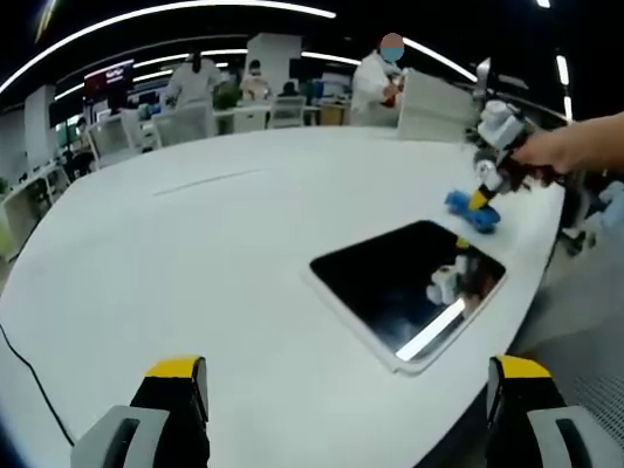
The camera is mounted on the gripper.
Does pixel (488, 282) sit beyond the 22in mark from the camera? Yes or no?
No
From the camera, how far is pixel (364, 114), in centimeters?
153.7cm
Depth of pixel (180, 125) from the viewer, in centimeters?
155.8cm
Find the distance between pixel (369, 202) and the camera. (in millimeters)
430mm
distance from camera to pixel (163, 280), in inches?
9.8in
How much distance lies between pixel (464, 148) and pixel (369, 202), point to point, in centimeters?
125.2cm
